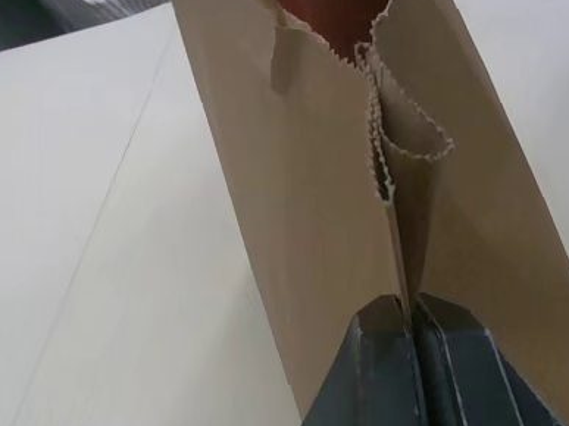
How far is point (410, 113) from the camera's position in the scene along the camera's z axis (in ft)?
0.26

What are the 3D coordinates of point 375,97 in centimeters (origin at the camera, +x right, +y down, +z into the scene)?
(1.3, -1.6, 8.2)

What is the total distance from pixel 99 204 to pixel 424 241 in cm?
38.3

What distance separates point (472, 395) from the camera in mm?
62

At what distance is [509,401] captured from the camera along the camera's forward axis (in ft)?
0.20

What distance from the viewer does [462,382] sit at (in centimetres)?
6.3

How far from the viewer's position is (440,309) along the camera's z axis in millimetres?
77

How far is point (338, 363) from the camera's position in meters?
0.07

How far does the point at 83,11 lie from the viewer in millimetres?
884

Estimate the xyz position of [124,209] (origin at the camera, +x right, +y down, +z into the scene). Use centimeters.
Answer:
(-11.0, -0.1, 41.8)

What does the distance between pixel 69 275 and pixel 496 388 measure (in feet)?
1.16

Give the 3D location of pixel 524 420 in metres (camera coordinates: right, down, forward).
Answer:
(0.026, 0.023, 0.060)

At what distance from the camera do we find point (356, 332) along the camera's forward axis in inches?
2.90

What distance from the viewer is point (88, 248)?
394 mm
